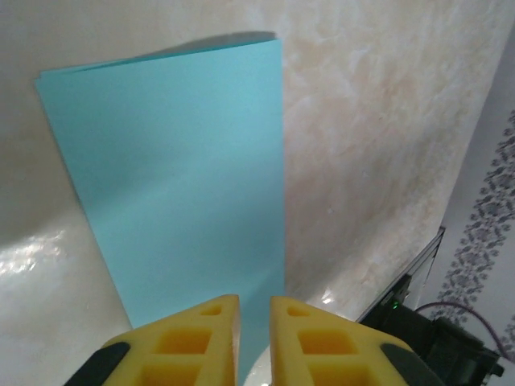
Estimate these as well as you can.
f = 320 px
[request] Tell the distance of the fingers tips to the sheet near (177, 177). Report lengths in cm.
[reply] approx. 6.2 cm
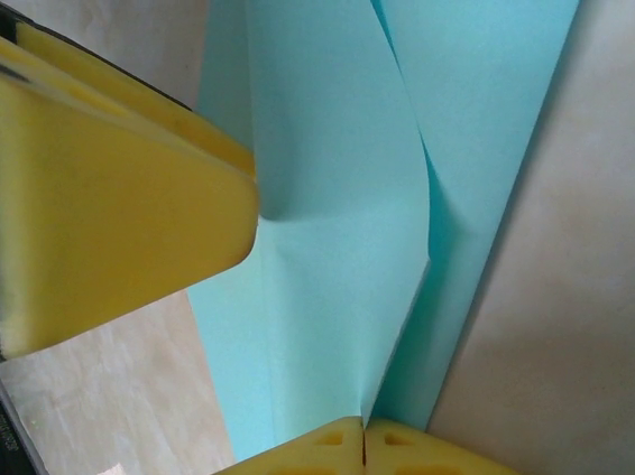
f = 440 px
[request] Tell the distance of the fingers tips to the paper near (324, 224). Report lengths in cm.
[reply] approx. 4.6 cm
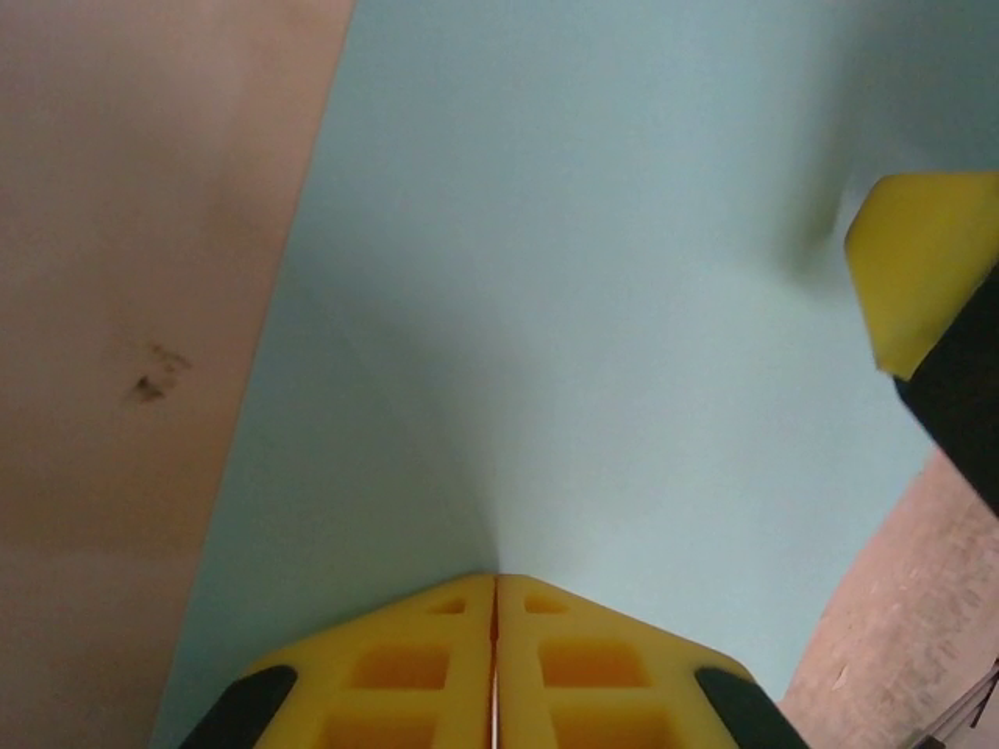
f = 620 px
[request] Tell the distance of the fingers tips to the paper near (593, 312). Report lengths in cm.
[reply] approx. 4.6 cm
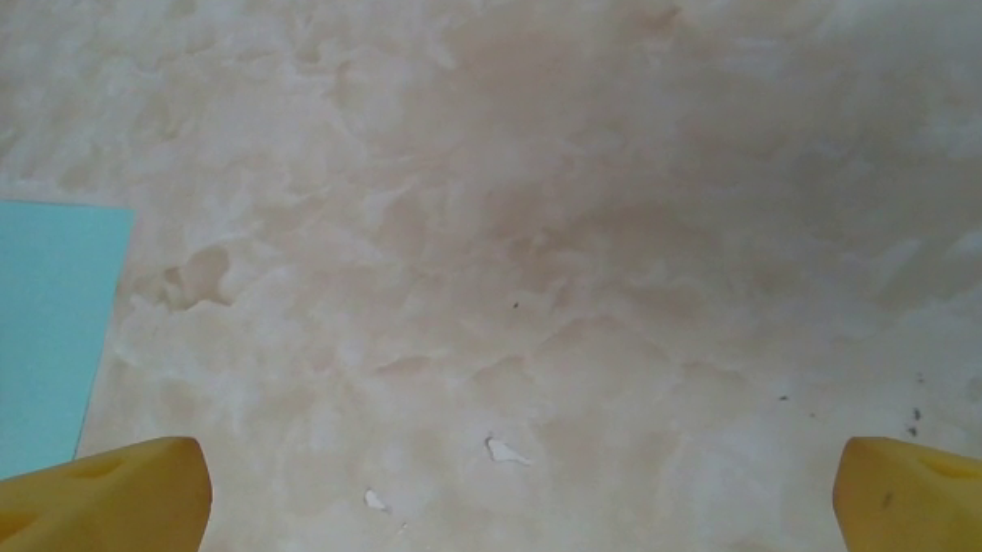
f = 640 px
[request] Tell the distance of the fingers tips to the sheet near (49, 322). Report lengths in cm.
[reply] approx. 32.0 cm
